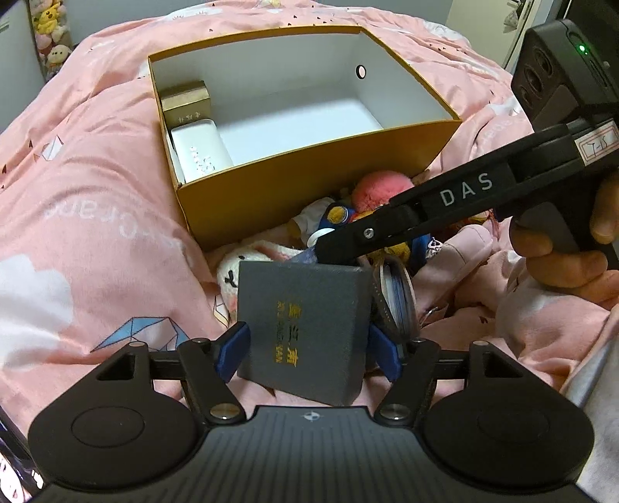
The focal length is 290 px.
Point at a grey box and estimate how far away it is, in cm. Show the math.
Position in the image: (304, 332)
Endpoints: (297, 396), (308, 264)
Size in the image = √((308 - 297)² + (396 - 264)²) = 132 px
Actual size ≈ 6.5 cm
Distance = focal length × actual size / size in the image = 290 × 6.5 / 132 = 14.3 cm
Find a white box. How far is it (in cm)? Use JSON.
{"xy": [201, 149], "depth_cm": 29.4}
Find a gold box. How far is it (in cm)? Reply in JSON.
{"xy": [185, 101], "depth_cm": 28.1}
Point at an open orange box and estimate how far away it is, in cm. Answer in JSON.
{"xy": [309, 185], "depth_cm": 25.2}
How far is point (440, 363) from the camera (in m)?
0.085
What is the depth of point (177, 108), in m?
0.278
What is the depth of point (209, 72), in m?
0.295
